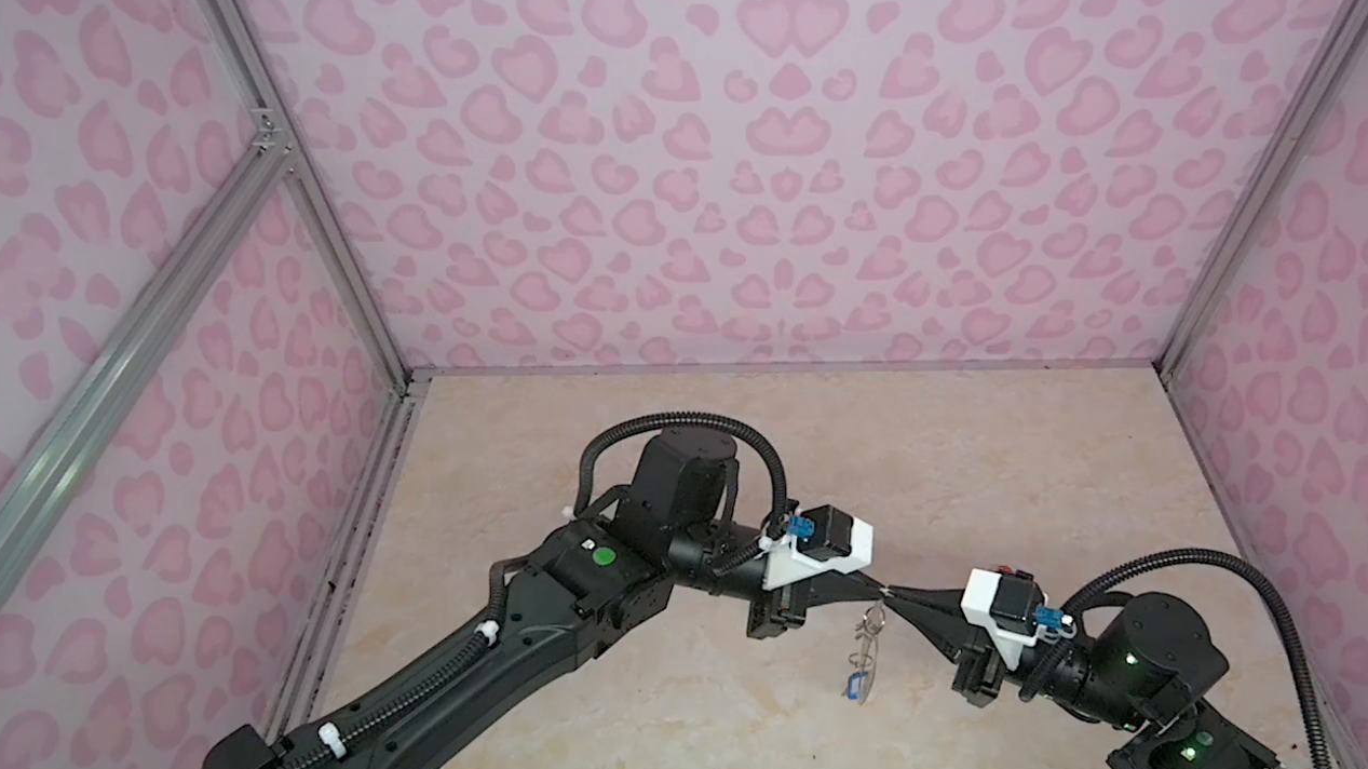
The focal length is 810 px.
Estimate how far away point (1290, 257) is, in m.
1.001
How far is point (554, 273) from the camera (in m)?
1.130
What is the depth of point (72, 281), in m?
0.688
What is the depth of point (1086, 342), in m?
1.236
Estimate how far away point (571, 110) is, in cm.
95.5
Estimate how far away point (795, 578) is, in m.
0.585
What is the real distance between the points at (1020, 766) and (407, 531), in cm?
79.5
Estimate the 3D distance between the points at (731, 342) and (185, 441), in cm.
69.9
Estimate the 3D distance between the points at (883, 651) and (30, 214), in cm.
89.9
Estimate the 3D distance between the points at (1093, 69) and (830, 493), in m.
0.593
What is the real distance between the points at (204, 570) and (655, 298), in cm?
63.6
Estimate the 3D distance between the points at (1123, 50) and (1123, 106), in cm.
7.1
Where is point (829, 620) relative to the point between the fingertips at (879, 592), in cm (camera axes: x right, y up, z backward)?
-3.8, -2.7, -1.9
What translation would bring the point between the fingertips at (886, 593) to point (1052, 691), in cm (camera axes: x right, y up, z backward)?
11.5, -6.4, 5.3
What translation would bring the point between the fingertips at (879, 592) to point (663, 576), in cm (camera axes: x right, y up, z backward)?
-16.6, 2.9, 9.5
